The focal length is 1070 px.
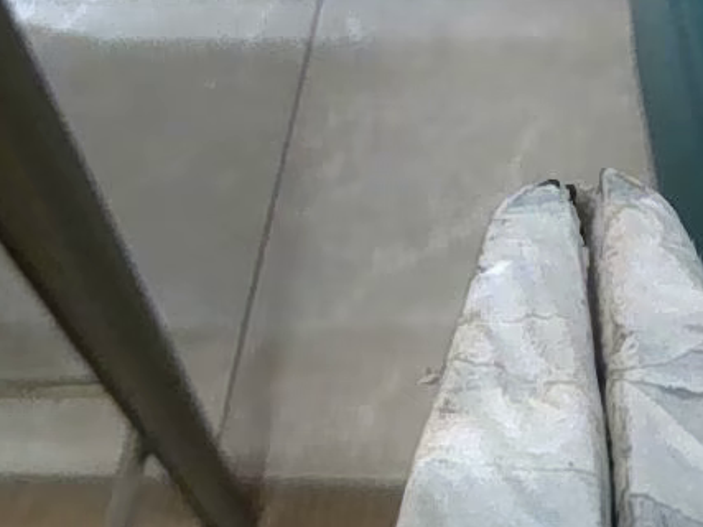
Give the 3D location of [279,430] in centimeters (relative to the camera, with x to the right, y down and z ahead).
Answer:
(-5.5, 13.2, 85.9)

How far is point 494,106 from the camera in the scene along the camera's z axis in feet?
3.54

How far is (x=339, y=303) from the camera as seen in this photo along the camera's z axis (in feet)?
3.07

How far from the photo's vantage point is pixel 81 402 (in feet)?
2.95

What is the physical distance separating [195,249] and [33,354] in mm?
165

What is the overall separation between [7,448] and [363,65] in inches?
20.78

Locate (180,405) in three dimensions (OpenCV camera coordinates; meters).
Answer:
(-0.099, 0.084, 0.650)

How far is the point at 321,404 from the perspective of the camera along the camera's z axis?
2.856 feet

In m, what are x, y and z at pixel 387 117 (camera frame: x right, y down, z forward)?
(0.040, -0.148, 1.085)

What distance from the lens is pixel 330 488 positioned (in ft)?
2.69

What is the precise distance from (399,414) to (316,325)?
0.12 metres

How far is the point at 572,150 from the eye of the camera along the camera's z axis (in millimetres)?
1025

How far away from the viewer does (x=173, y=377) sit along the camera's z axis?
632mm

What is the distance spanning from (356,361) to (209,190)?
0.25 metres

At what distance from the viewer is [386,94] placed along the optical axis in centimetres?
110.7

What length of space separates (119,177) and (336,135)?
0.21 m

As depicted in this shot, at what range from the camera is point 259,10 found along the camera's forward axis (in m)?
1.22
